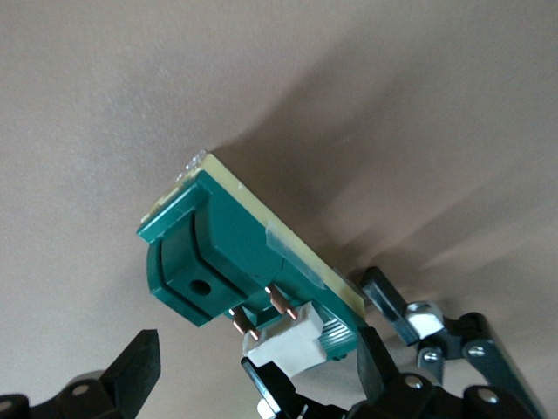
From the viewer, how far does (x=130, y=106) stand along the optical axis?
14.2cm

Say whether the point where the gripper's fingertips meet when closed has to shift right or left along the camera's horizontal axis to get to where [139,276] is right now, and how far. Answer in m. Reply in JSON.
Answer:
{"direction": "left", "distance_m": 0.072}

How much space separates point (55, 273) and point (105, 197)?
0.074 metres

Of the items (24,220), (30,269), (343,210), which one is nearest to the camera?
(343,210)

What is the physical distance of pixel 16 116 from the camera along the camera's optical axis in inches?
5.87

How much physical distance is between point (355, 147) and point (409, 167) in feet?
0.084

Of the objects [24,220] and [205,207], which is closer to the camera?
[205,207]

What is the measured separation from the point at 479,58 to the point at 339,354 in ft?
0.482

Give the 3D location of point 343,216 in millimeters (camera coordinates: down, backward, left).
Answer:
(2, -163, -30)

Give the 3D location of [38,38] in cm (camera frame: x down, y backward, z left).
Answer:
(-6.7, -13.1, 9.5)

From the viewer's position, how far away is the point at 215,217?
12.9 centimetres

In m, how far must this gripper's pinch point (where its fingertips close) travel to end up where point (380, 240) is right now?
0.076

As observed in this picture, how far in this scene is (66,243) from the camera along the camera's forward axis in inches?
7.41

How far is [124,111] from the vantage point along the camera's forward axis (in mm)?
144

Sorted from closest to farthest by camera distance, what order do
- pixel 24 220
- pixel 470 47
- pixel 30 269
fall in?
1. pixel 470 47
2. pixel 24 220
3. pixel 30 269

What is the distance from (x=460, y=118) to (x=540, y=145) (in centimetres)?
3.6

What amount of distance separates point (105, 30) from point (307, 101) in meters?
0.082

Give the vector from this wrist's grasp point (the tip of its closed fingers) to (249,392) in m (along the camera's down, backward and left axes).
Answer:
(0.078, -0.092, 0.013)

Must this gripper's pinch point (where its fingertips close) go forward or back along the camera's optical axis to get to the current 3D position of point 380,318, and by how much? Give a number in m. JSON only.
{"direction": "forward", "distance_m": 0.037}

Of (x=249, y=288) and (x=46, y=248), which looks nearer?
(x=249, y=288)

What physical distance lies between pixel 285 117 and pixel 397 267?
0.099 m

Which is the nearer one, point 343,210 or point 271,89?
point 271,89

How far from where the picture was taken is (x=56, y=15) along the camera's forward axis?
0.126 m

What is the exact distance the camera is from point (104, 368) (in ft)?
0.839

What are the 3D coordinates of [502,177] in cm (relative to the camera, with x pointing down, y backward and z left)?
(-1.4, -14.6, -9.7)

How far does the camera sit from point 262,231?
147 mm

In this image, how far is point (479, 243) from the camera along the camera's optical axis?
16.6 centimetres
